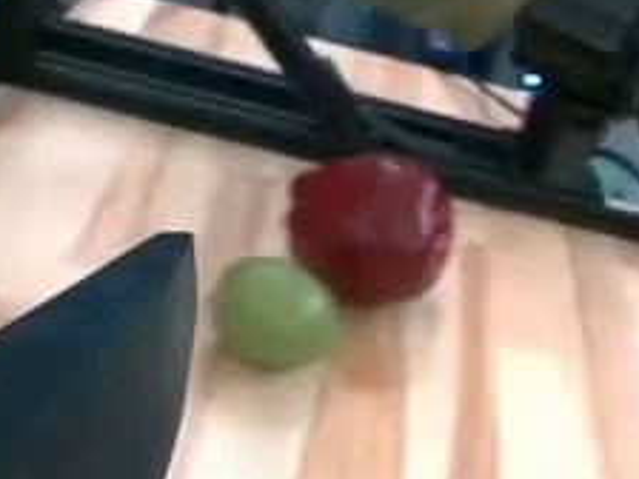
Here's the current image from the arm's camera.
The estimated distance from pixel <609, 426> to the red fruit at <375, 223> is 0.149 meters.
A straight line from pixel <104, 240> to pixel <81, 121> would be 0.118 meters long.
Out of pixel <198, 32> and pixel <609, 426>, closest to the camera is pixel <609, 426>.
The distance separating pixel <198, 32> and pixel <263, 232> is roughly 0.232 meters.
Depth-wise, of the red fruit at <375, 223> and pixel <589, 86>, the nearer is the red fruit at <375, 223>.
